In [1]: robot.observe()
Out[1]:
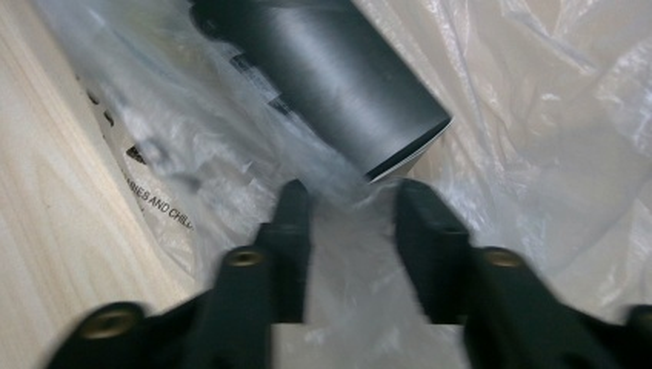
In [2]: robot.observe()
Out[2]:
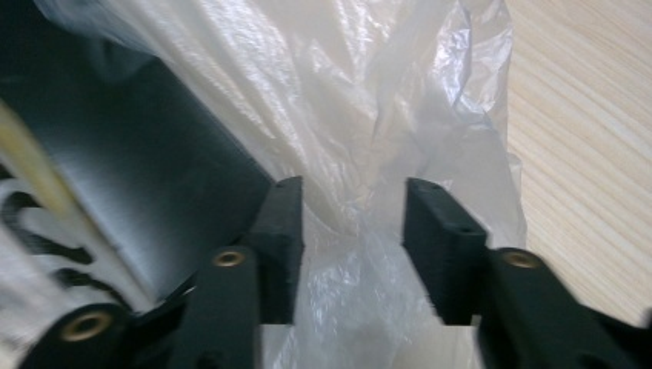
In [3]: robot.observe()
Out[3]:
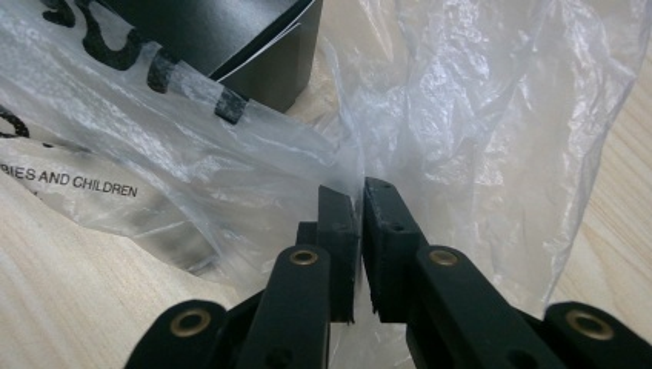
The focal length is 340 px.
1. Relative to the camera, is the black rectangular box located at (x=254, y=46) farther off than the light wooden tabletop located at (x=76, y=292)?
No
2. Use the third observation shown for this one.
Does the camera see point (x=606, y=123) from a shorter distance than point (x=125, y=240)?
No
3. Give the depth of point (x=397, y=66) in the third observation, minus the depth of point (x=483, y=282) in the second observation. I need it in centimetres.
7.2 centimetres
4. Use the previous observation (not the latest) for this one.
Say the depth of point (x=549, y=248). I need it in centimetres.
About 16.2 centimetres
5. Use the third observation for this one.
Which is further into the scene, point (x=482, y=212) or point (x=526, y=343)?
Point (x=482, y=212)
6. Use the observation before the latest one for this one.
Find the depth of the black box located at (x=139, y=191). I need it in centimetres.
About 13.1 centimetres
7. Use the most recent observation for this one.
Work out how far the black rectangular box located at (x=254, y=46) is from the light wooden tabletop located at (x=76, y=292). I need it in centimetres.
About 10.4 centimetres
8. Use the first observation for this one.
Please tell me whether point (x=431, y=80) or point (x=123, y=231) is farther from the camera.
Point (x=431, y=80)
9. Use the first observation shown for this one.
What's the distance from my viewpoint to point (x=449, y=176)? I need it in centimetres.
About 15.5 centimetres
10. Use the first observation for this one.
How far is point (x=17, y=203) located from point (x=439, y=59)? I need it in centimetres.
About 20.7 centimetres
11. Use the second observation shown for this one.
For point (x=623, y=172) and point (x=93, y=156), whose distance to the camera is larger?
Point (x=623, y=172)
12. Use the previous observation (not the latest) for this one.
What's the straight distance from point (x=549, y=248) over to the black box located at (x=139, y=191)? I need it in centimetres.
About 18.8 centimetres
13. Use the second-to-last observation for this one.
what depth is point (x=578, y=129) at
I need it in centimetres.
About 18.6 centimetres
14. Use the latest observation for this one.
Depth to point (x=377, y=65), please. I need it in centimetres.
About 14.1 centimetres
